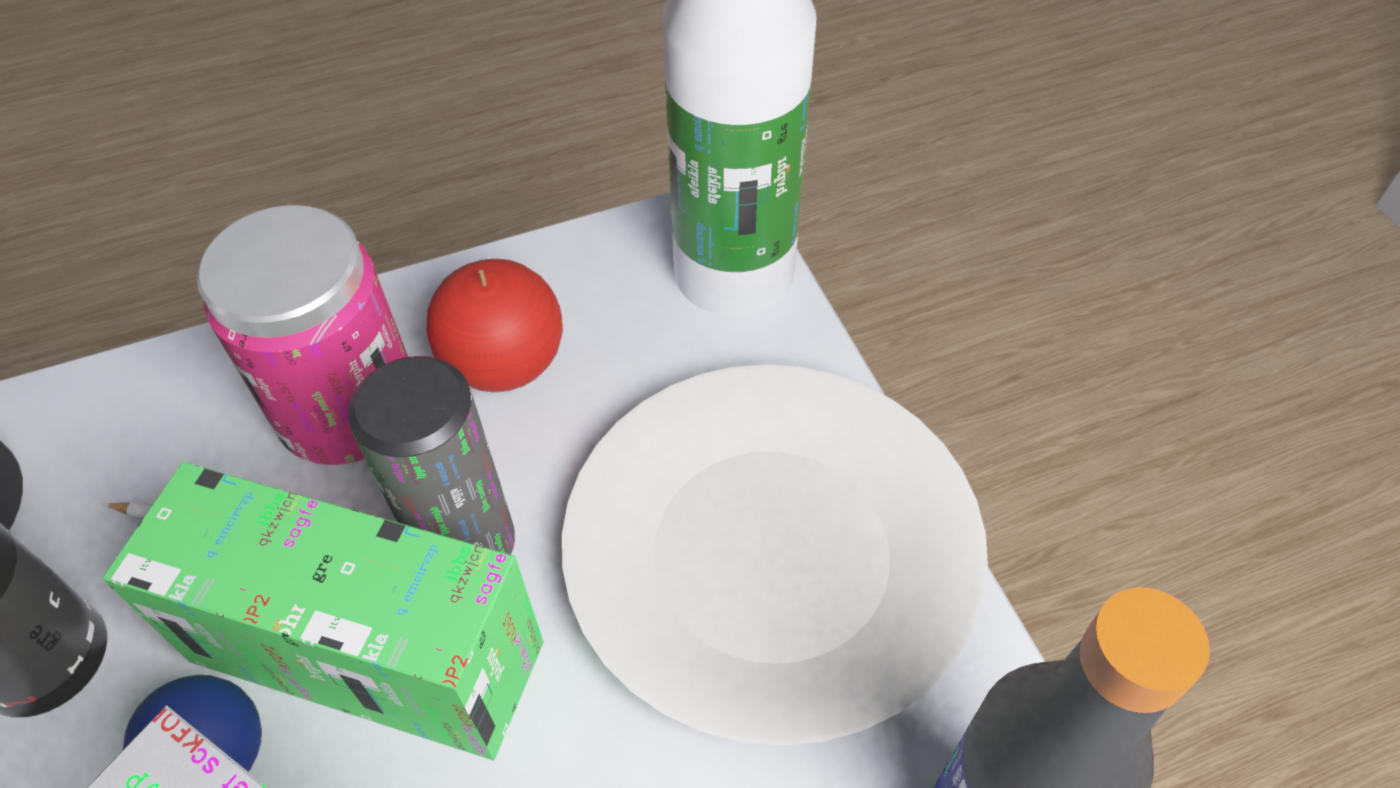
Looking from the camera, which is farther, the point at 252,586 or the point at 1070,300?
the point at 1070,300

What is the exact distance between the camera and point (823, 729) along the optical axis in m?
0.494

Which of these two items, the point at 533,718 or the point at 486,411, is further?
the point at 486,411

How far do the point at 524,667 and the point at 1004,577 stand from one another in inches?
36.63

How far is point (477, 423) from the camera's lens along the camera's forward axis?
48.2 cm

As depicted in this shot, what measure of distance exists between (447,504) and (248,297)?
0.137m

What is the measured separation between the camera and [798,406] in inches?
23.89

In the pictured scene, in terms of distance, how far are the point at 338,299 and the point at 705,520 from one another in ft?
0.711

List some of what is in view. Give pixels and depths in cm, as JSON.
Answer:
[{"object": "bottle", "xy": [1086, 703], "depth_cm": 31.5}, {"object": "jar", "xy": [299, 322], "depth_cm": 50.8}]

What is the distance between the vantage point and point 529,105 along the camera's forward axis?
1845 mm

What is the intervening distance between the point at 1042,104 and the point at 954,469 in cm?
143.4

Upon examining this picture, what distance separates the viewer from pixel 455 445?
0.465 meters

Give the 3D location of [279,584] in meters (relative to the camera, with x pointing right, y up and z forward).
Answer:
(-0.178, -0.081, 0.458)

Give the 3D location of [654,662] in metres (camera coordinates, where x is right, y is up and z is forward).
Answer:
(-0.022, -0.129, 0.520)

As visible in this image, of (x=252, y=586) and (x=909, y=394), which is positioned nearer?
(x=252, y=586)

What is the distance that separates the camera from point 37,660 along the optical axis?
1.634ft

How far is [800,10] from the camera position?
1.689 ft

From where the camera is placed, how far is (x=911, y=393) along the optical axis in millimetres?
1486
